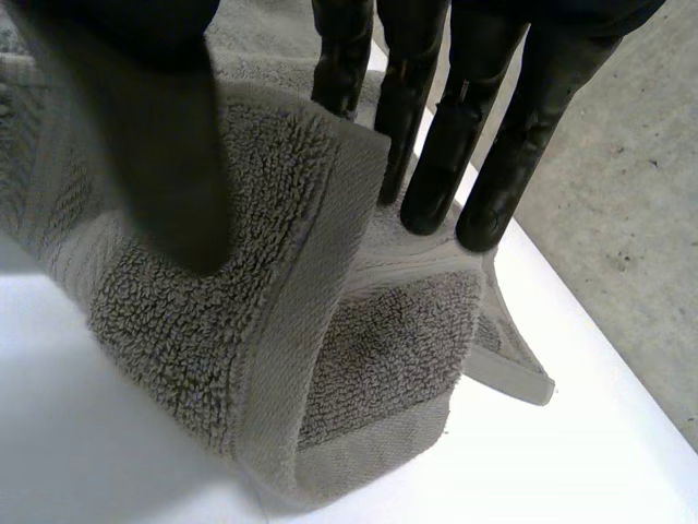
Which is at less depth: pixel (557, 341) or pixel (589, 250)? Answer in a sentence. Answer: Of pixel (557, 341) and pixel (589, 250), the lower depth value goes to pixel (557, 341).
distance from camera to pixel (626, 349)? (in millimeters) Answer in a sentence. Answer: The depth of pixel (626, 349) is 528 mm.
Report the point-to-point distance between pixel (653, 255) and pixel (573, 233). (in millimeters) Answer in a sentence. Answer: A string stretched from pixel (653, 255) to pixel (573, 233) would measure 93 mm.
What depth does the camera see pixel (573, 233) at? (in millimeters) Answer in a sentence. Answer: The z-distance from the camera to pixel (573, 233) is 565 mm.
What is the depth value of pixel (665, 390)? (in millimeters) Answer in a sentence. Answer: The camera is separated from pixel (665, 390) by 505 mm.
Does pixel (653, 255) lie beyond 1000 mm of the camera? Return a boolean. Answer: false
